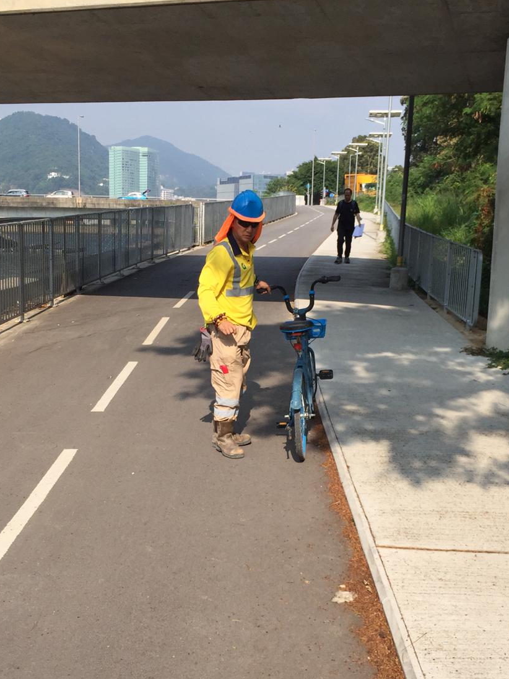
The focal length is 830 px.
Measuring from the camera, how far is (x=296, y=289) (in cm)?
1871

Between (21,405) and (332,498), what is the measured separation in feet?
13.9

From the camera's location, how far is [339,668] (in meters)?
4.21

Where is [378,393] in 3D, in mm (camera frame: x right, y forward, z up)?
(1425, 9502, -628)

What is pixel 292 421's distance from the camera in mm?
7518

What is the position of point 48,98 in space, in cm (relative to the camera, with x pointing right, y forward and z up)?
(-533, 2195, 621)

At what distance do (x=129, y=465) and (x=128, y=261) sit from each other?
16.8 meters

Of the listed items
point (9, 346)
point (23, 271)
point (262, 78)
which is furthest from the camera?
point (262, 78)

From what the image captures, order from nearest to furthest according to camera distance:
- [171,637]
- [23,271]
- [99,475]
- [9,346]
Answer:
[171,637] < [99,475] < [9,346] < [23,271]

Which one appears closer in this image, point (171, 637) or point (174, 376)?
point (171, 637)

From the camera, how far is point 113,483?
6.82 metres

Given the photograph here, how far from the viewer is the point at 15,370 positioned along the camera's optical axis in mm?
11011

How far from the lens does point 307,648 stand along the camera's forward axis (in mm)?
4389

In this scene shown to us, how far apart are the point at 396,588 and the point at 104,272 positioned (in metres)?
17.1

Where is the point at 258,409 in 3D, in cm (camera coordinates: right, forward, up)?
(4, 902, -77)

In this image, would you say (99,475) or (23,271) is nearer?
(99,475)

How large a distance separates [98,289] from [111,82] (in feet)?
15.3

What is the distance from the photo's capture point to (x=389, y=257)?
2867 cm

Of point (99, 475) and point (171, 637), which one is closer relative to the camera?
point (171, 637)

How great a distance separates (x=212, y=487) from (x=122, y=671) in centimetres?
268

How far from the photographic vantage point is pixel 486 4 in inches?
472

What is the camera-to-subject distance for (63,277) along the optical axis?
17624 millimetres

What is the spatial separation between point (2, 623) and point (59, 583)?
0.52 meters
